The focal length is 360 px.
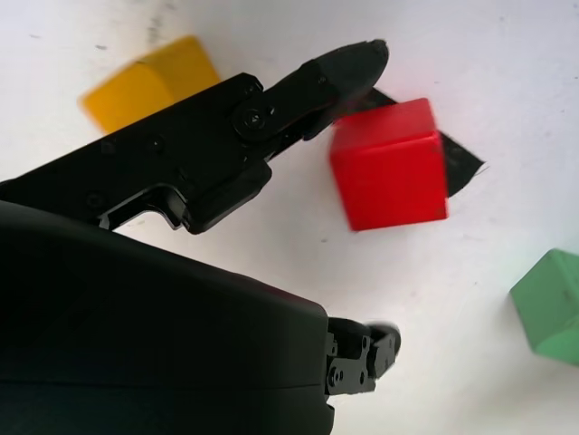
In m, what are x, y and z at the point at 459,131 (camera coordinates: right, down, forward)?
(0.087, -0.047, 0.191)

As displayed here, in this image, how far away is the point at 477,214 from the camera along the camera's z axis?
22.1cm

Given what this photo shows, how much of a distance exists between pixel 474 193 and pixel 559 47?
3.26 inches

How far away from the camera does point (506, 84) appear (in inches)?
6.76

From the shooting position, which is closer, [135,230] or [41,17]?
[41,17]

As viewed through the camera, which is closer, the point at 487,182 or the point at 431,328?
the point at 487,182

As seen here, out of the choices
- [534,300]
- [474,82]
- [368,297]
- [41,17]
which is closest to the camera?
[474,82]

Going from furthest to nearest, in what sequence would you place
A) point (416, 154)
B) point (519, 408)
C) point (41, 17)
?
point (519, 408) > point (41, 17) > point (416, 154)

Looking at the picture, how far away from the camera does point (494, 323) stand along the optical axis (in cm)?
28.1

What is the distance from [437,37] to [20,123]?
26.7cm

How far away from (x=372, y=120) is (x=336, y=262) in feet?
0.41

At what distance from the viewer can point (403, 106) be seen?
179 mm

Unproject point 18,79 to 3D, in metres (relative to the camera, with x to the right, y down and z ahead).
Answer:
(-0.174, -0.087, 0.220)

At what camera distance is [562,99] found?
6.74 inches

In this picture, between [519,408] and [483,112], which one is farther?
[519,408]

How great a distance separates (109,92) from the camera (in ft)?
0.52

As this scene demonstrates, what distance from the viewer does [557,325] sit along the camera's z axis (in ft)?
0.67

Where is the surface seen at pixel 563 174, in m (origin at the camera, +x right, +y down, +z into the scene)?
(0.147, -0.024, 0.195)

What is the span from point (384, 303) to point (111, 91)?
0.24 meters

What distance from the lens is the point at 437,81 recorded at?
0.579 feet

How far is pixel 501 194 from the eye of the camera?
209 millimetres

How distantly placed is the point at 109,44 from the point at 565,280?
0.30 metres

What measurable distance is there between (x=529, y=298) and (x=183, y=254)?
0.26 meters
